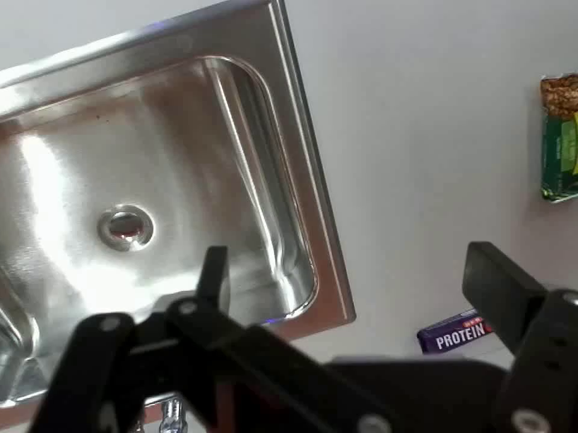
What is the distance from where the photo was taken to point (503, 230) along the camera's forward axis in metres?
0.50

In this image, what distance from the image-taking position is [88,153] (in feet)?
1.60

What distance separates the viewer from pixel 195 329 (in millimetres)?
103

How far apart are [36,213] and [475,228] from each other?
0.51 metres

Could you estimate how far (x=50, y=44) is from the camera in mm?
336

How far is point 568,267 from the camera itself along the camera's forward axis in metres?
0.55

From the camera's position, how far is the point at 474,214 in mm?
485

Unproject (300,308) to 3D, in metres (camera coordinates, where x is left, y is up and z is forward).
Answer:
(-0.013, -0.107, 0.514)

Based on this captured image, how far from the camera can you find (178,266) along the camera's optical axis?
1.880 feet

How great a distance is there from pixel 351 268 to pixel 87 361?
1.361 ft

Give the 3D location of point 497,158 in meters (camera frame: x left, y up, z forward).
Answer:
(-0.210, 0.059, 0.457)

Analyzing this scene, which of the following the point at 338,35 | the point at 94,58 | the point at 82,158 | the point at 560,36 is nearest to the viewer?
the point at 94,58

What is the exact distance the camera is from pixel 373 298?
516mm

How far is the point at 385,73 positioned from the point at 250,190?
8.38 inches

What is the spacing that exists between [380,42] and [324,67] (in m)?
0.05

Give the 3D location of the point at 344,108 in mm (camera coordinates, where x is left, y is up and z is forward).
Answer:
(-50, 99, 404)

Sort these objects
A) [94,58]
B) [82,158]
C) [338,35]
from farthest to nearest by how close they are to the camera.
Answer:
[82,158] > [338,35] > [94,58]

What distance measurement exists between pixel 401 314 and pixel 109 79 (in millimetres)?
406

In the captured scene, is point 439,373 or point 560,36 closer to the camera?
point 439,373

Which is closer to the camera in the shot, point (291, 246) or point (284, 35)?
point (284, 35)

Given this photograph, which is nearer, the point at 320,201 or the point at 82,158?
the point at 320,201

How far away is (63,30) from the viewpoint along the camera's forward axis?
13.13 inches

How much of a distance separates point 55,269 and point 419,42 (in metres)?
0.49
